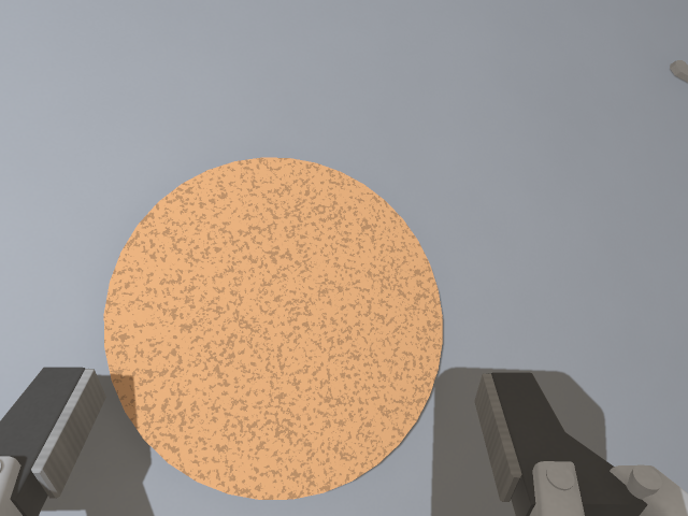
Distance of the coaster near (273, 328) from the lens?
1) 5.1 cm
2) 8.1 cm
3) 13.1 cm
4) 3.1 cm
3) 13.1 cm
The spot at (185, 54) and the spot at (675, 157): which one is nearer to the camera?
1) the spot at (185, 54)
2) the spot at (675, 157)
1) the spot at (185, 54)
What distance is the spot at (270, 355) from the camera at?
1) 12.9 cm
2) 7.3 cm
1) 12.9 cm
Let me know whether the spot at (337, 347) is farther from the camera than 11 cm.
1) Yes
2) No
1) Yes
